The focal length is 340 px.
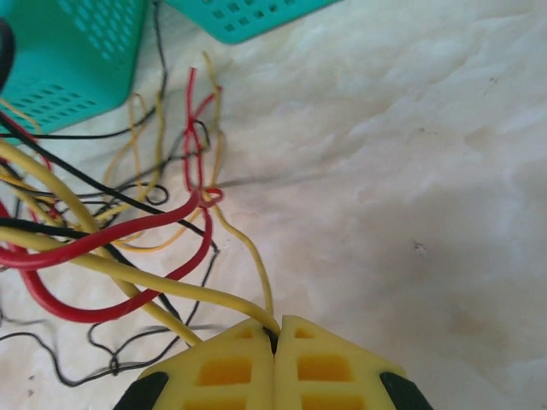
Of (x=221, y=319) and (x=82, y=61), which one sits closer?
(x=221, y=319)

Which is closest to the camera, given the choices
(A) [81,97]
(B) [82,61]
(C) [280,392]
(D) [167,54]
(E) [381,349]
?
(C) [280,392]

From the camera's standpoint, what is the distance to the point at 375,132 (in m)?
0.173

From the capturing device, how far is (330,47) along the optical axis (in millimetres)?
205

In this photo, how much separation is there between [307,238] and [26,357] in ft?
0.668

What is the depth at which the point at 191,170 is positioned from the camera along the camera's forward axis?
216 millimetres

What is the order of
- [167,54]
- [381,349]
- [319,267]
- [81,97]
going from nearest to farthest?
[381,349]
[319,267]
[81,97]
[167,54]

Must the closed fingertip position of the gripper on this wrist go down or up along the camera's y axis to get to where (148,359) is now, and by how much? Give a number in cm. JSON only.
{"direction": "down", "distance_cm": 4.7}

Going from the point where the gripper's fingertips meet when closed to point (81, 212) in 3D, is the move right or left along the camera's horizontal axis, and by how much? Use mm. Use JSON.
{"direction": "left", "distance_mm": 47}

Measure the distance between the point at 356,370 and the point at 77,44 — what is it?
25.0 centimetres

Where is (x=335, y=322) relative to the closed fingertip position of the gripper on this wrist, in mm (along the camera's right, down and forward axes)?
(27, 15, 56)

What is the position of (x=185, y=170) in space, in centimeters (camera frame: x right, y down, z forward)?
(-5.8, -2.5, 21.8)

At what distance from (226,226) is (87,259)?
0.121 m

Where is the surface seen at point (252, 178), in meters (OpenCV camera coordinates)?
(-0.012, -0.017, 0.195)

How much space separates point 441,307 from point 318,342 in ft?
0.275

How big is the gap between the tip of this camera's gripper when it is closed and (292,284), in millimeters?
71

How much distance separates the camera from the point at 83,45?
0.221 m

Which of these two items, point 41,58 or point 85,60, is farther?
point 85,60

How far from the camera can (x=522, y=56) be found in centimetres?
15.6

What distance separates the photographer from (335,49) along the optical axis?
20.3 centimetres

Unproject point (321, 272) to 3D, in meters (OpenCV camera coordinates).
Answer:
(0.023, 0.031, 0.160)

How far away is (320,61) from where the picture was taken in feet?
0.669

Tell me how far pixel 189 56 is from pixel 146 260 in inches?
6.26

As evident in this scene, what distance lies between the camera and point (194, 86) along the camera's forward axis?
244 millimetres

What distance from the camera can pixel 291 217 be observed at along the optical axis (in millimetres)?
176

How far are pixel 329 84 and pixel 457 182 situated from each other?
9.1cm

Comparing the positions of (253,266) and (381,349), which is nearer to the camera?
(381,349)
